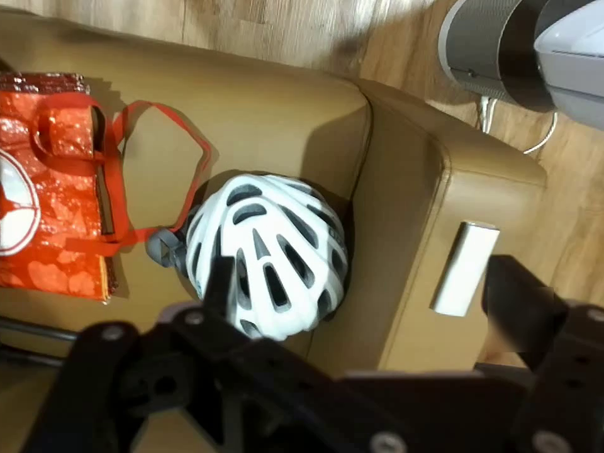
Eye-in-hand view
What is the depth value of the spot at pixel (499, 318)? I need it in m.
About 0.15 m.
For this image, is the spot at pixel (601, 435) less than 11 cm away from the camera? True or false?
True.
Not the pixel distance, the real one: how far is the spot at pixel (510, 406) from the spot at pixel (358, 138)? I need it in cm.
About 57 cm.
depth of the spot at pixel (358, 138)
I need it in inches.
About 25 in.
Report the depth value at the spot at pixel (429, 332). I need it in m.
About 0.46 m.
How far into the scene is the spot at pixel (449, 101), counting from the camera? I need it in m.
About 1.12 m.
